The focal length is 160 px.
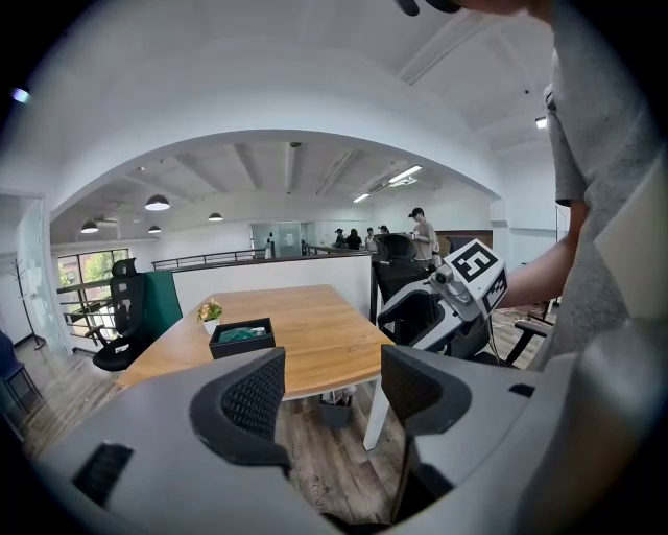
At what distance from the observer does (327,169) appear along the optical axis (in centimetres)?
476.5

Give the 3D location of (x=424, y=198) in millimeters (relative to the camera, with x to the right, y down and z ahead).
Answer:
(2960, -2291, 4503)

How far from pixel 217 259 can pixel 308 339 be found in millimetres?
7344

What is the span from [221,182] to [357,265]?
6174 millimetres

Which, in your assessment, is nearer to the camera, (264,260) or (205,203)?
(264,260)

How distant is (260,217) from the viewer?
19.439 ft

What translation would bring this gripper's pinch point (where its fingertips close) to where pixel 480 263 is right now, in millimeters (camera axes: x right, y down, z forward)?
(192, -59, 59)

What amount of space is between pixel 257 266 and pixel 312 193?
5.82m

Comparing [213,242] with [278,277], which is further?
[213,242]

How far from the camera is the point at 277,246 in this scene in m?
6.33

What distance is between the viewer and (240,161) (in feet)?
11.61

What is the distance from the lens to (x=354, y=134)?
1.30m

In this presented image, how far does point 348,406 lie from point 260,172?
20.603ft

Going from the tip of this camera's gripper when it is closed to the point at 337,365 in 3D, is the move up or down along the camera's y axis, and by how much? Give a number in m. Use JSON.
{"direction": "down", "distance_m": 0.251}

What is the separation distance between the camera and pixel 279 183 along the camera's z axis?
18.658 ft

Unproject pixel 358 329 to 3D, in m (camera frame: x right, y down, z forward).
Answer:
(0.107, 0.268, 0.654)

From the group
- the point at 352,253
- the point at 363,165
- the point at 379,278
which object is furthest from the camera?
the point at 363,165

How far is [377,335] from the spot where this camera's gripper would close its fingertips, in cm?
56.4

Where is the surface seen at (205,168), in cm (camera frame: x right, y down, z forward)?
(-387.2, -299.2, 349.4)

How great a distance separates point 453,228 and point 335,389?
492.6cm

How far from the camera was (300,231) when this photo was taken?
635.1 centimetres

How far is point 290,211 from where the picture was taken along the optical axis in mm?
6144

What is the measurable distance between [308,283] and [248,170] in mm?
4972

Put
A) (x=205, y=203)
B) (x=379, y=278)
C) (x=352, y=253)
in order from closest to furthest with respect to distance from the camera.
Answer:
(x=379, y=278) < (x=352, y=253) < (x=205, y=203)

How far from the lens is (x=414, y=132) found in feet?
4.88

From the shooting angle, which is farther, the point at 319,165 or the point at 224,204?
the point at 224,204

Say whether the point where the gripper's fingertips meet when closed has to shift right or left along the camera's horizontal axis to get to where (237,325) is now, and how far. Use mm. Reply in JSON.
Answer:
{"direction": "left", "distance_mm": 367}
